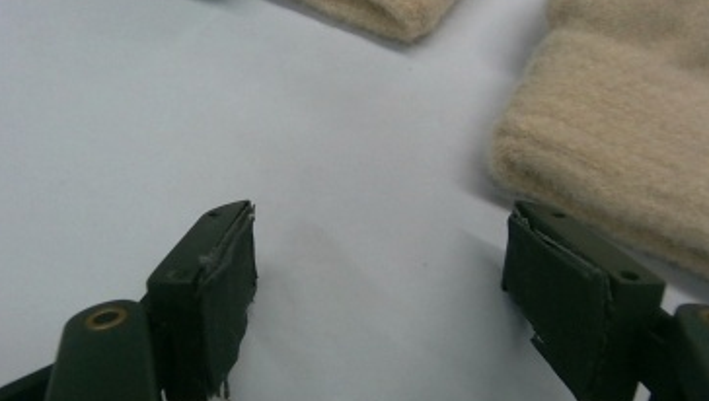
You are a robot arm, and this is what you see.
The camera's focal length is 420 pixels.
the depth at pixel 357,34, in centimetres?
about 15.5cm
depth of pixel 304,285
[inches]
about 4.2in
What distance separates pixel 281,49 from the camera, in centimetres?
about 15.1cm
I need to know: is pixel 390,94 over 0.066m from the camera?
yes
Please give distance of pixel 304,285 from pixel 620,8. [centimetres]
about 11.6cm
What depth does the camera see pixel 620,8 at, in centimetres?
about 12.1cm
